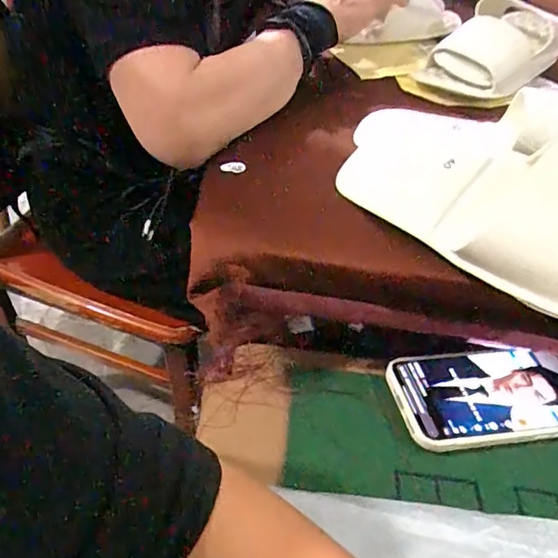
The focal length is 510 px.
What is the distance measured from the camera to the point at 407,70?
0.616 m

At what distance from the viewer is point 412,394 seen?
0.416 m

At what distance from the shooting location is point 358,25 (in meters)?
0.580

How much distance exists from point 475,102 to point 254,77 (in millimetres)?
248

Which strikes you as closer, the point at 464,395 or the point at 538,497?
the point at 538,497

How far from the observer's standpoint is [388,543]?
34.1 cm

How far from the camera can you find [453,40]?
0.591m

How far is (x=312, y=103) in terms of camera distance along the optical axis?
20.51 inches

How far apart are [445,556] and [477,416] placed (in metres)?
0.108

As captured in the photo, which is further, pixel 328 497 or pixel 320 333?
pixel 320 333

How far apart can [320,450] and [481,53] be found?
47.8cm

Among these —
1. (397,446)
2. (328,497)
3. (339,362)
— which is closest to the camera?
(328,497)

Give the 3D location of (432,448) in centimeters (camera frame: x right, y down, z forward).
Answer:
(11.2, 12.5, 38.7)

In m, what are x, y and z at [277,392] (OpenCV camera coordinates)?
(-0.002, 0.092, 0.417)

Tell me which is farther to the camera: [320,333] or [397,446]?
[320,333]

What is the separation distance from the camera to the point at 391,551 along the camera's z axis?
0.339 meters

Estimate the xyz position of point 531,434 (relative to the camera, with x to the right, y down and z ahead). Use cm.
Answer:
(18.9, 11.7, 40.2)

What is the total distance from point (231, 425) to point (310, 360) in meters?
0.088

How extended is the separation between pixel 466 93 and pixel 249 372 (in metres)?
0.387

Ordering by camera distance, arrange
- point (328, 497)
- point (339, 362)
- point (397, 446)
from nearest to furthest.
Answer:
point (328, 497) → point (397, 446) → point (339, 362)

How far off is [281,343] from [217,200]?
13.4 cm

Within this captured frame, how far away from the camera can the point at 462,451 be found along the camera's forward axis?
1.290 feet

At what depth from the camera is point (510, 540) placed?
1.141 ft
